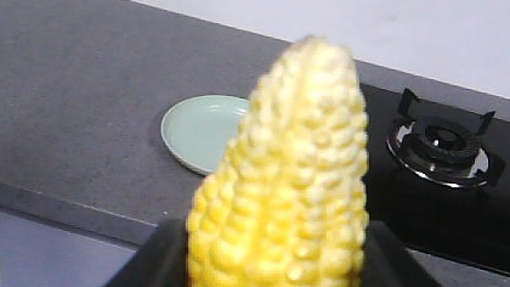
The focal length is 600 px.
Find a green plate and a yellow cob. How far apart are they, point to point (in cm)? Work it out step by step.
Green plate: at (197, 128), depth ≈ 90.5 cm
Yellow cob: at (278, 219), depth ≈ 10.5 cm
Difference across the image ≈ 11.8 cm
Depth difference = 90.5 - 10.5 = 80.0 cm
Total distance = √(difference across the image² + depth difference²) = √(11.8² + 80.0²) = 80.9 cm
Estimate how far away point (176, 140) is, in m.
0.863
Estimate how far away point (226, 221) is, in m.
0.108
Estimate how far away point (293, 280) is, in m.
0.102
